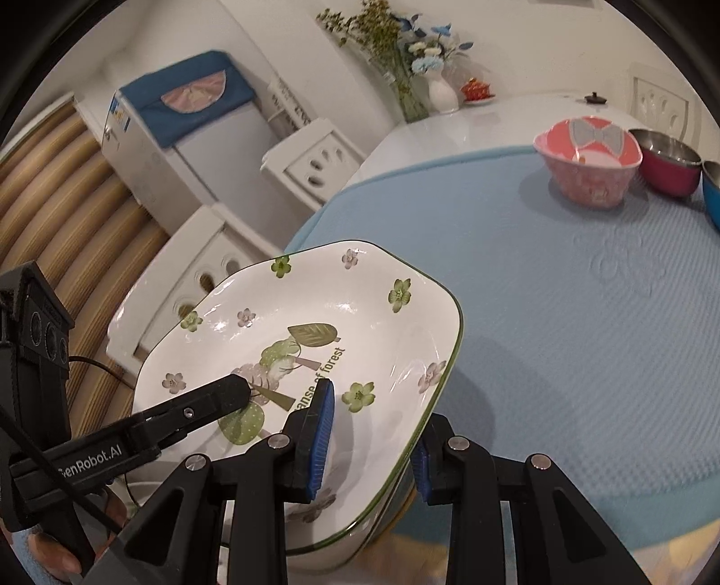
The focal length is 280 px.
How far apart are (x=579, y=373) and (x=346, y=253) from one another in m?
0.175

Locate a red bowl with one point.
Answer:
[671, 162]

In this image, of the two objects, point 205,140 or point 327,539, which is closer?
point 327,539

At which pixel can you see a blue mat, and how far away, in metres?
(541,316), 0.178 metres

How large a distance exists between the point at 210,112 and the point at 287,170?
2.150ft

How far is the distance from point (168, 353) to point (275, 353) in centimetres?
8.5

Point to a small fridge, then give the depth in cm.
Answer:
(181, 136), 69.0 cm

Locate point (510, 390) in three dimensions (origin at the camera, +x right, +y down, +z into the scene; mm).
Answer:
(96, 46, 159)

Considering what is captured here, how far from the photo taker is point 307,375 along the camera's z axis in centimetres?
15.1

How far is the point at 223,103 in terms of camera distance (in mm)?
783

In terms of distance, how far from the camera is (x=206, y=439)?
0.137m

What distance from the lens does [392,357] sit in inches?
5.42

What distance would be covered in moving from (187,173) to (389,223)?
2.929 ft

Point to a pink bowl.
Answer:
(585,165)

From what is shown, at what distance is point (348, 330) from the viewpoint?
164 mm

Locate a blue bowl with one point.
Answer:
[711, 194]

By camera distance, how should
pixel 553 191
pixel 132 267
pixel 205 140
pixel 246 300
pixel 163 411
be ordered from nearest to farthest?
1. pixel 163 411
2. pixel 246 300
3. pixel 553 191
4. pixel 205 140
5. pixel 132 267

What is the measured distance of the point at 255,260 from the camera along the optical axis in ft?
1.753

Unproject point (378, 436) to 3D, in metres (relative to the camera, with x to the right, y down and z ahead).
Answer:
(0.007, 0.050, 0.112)

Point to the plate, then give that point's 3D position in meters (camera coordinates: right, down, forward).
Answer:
(361,316), at (-0.001, -0.002, 0.164)

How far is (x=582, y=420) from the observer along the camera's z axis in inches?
4.73

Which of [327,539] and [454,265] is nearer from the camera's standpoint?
[327,539]

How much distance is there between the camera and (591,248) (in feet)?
0.595
